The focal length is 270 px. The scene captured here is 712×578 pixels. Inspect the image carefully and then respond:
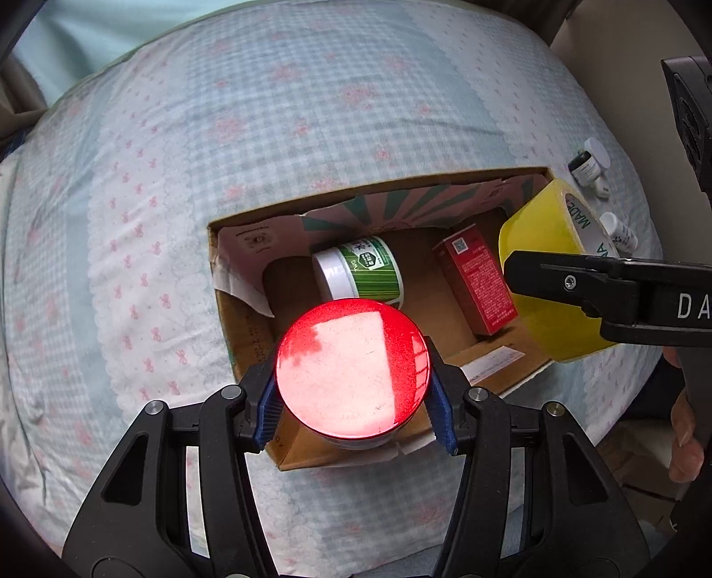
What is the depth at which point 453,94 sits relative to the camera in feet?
1.08

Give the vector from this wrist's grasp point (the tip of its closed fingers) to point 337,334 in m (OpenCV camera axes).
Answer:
(-0.006, -0.013, -0.037)

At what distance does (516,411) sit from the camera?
66 mm

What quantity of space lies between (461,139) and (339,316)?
326mm

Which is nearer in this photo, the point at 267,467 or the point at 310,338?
the point at 310,338

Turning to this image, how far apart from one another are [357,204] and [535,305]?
14.0 cm

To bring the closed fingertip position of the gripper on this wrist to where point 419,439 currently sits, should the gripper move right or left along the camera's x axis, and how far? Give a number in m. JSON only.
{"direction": "right", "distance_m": 0.044}

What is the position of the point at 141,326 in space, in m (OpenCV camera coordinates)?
(-0.234, 0.059, 0.226)

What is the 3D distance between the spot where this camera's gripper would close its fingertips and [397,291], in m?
0.08

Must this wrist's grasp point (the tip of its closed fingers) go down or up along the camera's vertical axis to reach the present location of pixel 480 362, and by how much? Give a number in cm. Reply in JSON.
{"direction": "down", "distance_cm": 4.5}

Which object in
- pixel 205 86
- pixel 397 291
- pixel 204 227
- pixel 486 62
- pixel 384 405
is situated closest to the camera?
pixel 384 405

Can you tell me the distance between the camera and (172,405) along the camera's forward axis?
21.7 centimetres

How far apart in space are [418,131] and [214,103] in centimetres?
27.4

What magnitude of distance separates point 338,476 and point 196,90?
524 mm

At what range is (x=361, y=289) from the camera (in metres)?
0.20

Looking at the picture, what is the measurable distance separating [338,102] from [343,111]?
19 millimetres

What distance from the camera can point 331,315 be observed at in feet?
0.32

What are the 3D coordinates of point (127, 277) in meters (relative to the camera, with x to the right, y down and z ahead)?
(-0.261, 0.007, 0.233)

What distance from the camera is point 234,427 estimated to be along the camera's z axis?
6.3cm

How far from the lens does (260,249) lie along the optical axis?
0.22 meters

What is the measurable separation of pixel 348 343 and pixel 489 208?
27.0 cm

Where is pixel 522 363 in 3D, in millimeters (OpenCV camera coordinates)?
(135, 75, 184)

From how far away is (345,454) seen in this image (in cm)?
14.8

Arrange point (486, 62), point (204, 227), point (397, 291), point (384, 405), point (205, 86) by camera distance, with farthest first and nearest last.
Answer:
point (486, 62), point (205, 86), point (204, 227), point (397, 291), point (384, 405)

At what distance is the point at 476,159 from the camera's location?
31.6 centimetres

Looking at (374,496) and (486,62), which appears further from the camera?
(486,62)
